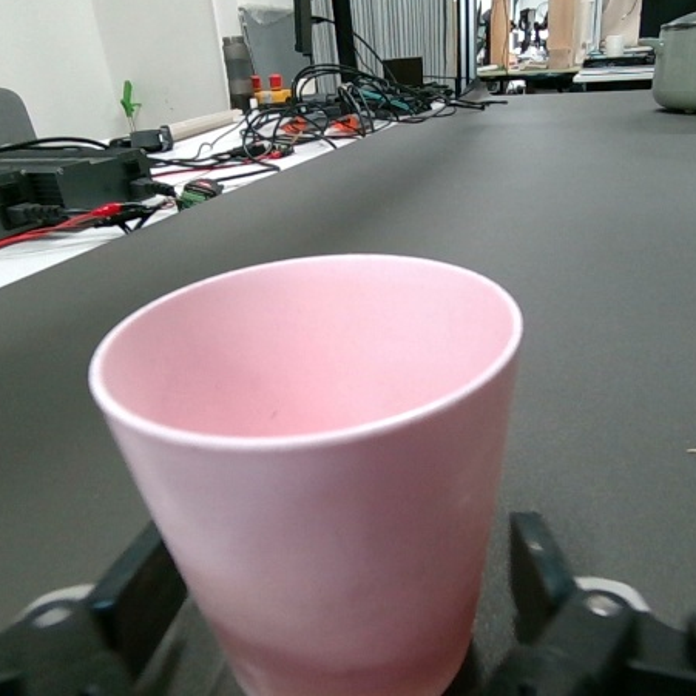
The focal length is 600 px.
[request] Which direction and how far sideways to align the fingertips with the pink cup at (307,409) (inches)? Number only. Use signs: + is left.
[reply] 0.4
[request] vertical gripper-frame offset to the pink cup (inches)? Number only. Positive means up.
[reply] 1.7
